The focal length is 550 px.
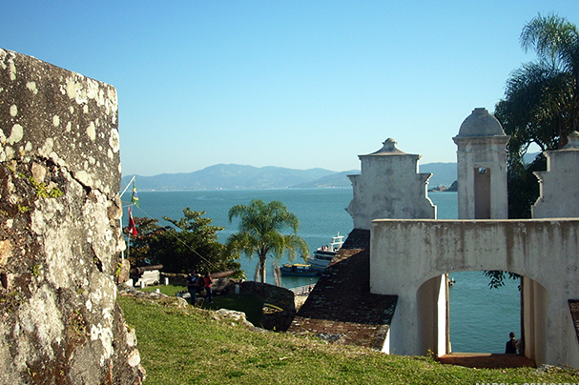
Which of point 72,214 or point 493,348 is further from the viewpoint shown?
point 493,348

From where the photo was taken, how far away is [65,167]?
4.03m

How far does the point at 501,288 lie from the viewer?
42.4m

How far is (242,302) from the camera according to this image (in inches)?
764

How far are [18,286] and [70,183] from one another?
0.83m

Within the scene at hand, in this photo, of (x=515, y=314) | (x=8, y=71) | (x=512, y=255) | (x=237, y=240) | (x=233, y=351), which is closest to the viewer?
(x=8, y=71)

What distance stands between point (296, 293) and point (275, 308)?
15897mm

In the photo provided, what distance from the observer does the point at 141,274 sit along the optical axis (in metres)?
22.8

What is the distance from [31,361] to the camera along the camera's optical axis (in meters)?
3.65

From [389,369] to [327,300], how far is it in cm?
524

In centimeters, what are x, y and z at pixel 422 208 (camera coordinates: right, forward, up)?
(369, 1516, -44)

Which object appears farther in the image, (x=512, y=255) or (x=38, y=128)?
(x=512, y=255)

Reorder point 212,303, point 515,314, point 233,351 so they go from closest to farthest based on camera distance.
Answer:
point 233,351, point 212,303, point 515,314

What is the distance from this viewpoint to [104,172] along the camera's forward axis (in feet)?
14.6

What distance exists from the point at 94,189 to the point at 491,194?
12310 mm

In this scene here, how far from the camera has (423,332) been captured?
13716 mm

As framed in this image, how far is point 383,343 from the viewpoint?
10.7 m

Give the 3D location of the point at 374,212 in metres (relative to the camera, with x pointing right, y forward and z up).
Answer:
(2.47, 15.83, -0.57)

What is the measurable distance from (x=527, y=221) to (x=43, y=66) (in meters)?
10.6

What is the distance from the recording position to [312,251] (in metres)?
74.4

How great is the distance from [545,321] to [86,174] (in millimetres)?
11372

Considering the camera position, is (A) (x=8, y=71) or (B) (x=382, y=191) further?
(B) (x=382, y=191)

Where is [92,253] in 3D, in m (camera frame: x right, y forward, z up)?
(-1.52, 4.24, -0.47)
